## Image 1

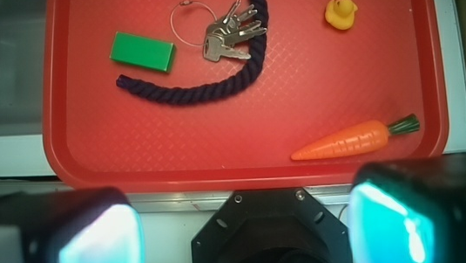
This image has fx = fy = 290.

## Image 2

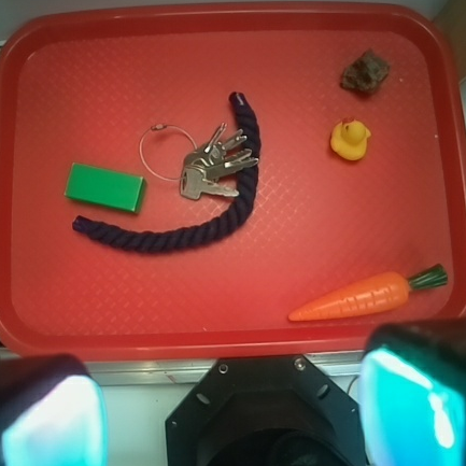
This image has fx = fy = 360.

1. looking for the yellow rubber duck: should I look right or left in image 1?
right
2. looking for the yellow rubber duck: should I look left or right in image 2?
right
